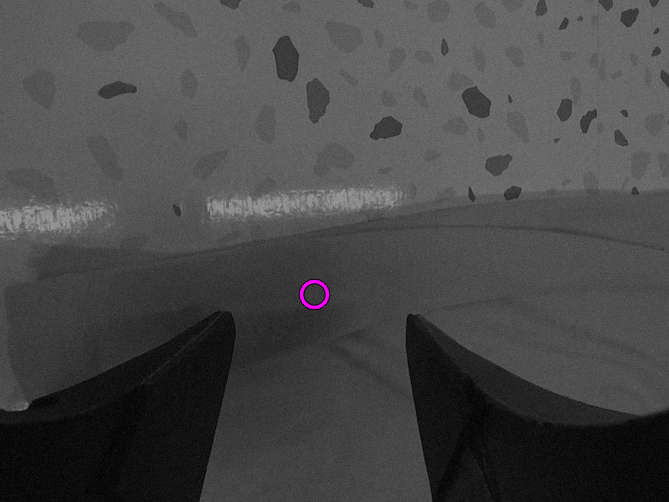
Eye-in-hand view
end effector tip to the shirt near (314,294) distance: 46 millimeters
